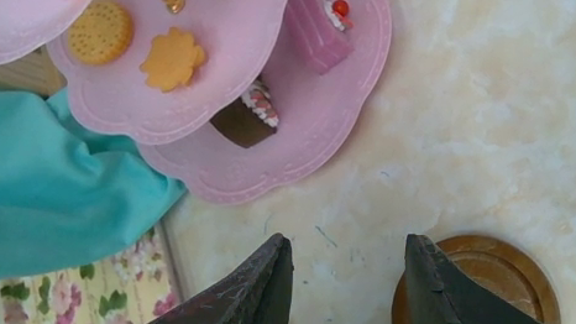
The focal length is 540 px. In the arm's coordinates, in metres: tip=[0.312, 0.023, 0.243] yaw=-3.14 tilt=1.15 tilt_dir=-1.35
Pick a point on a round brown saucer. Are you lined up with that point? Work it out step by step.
Round brown saucer: pixel (493, 264)
Where the gripper would land if lowered vertically: (503, 273)
Gap right in the picture ≈ -0.006 m
Gap up in the picture ≈ 0.006 m
Picture right, in the arm's axes = (cos(yaw), sin(yaw)) = (cos(-3.14), sin(-3.14)) = (-1.000, -0.002)
Picture up, in the arm's axes = (-sin(yaw), cos(yaw)) = (0.002, -1.000)
Move = gap right × picture right + gap up × picture up = -0.006 × (-1.000, -0.002) + 0.006 × (0.002, -1.000) = (0.006, -0.006) m
Target = tip + move = (0.312, 0.023) + (0.006, -0.006) = (0.318, 0.017) m
Distance to move = √(0.006² + (-0.006)²) = 0.008 m
Lined up (within 0.02 m)? 0.008 < 0.02, so yes
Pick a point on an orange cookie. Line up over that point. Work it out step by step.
Orange cookie: pixel (177, 55)
Where the gripper would land if lowered vertically: (503, 273)
Gap right in the picture ≈ -0.178 m
Gap up in the picture ≈ 0.135 m
Picture right, in the arm's axes = (cos(yaw), sin(yaw)) = (cos(-3.14), sin(-3.14)) = (-1.000, -0.002)
Picture up, in the arm's axes = (-sin(yaw), cos(yaw)) = (0.002, -1.000)
Move = gap right × picture right + gap up × picture up = -0.178 × (-1.000, -0.002) + 0.135 × (0.002, -1.000) = (0.178, -0.135) m
Target = tip + move = (0.312, 0.023) + (0.178, -0.135) = (0.490, -0.112) m
Distance to move = √(0.178² + (-0.135)²) = 0.223 m
Lined up before moving (within 0.02 m)? 0.223 ≥ 0.02, so no
